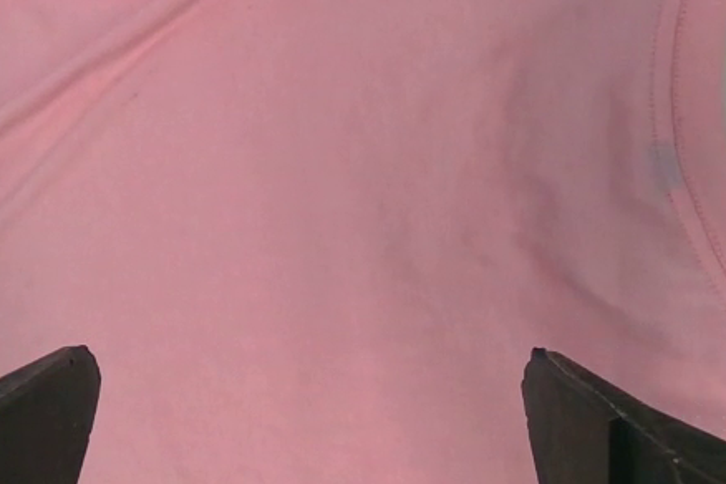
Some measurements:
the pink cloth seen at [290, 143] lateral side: left
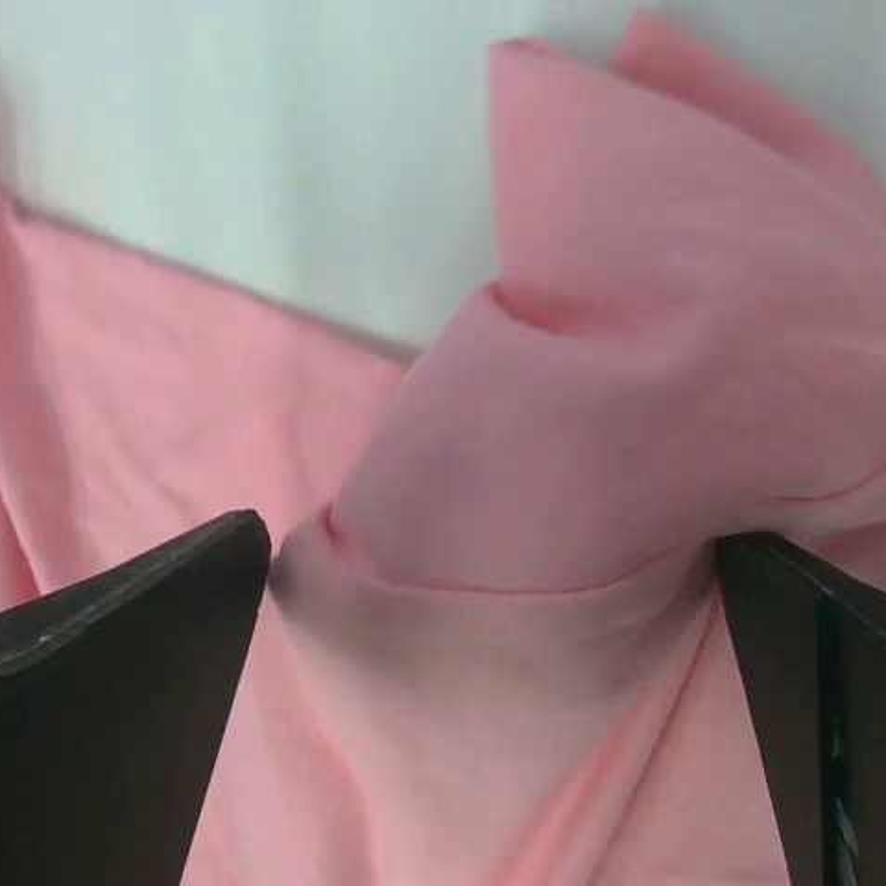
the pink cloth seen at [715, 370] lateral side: right
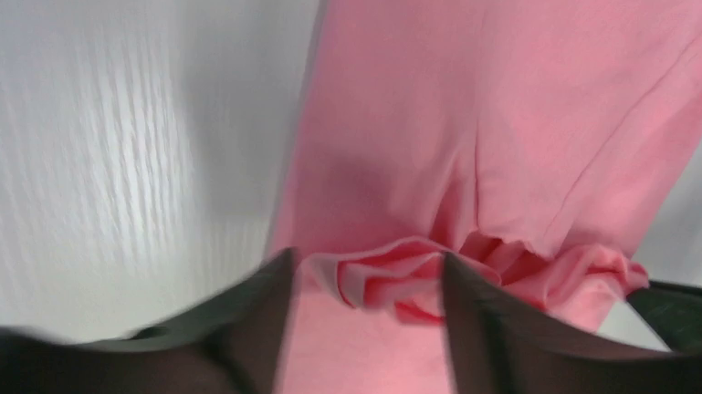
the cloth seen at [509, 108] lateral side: right
